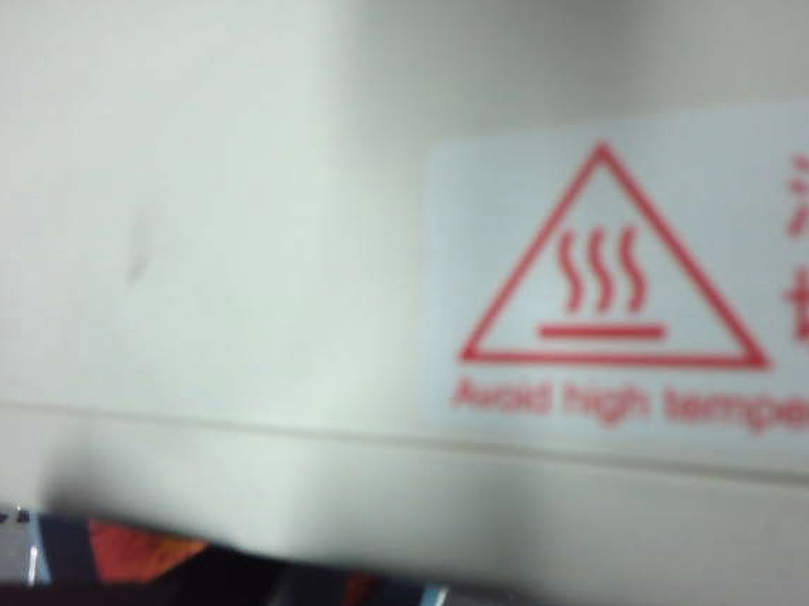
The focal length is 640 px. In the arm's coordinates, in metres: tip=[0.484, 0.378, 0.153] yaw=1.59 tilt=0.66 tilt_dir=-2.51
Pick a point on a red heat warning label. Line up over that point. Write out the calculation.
Red heat warning label: pixel (645, 271)
Going straight down, the gripper lands at: (440, 462)
Offset right in the image ≈ 0.049 m
Offset up in the image ≈ 0.020 m
Image right, in the arm's axes = (cos(yaw), sin(yaw)) = (cos(1.59), sin(1.59)) = (-0.019, 1.000)
Image up, in the arm's axes = (-sin(yaw), cos(yaw)) = (-1.000, -0.019)
Move = offset right · image right + offset up · image up = 0.049 · (-0.019, 1.000) + 0.020 · (-1.000, -0.019) = (-0.021, 0.049) m
Goal = tip + move = (0.484, 0.378) + (-0.021, 0.049) = (0.463, 0.427) m
Distance to move = √((-0.021)² + 0.049²) = 0.053 m
Lined up to begin with (within 0.02 m)? 0.053 ≥ 0.02, so no
